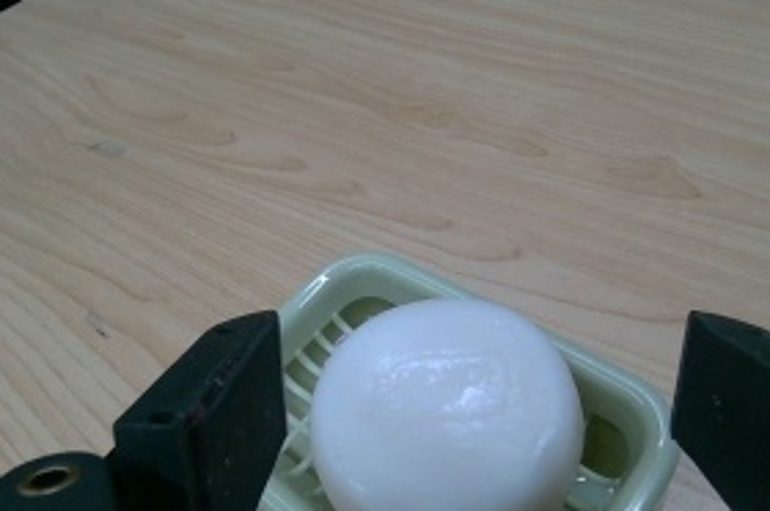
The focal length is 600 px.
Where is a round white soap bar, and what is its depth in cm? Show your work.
Position in the image: (446, 407)
Edges: (312, 435), (581, 435)
Span in pixels = 581 − 312 = 269 px
Physical span ≈ 6.2 cm
Depth = focal length × physical span / span in pixels = 600 × 6.2 / 269 = 13.8 cm
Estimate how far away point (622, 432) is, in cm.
15.6
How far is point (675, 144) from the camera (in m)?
0.257
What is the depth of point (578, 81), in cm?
29.4
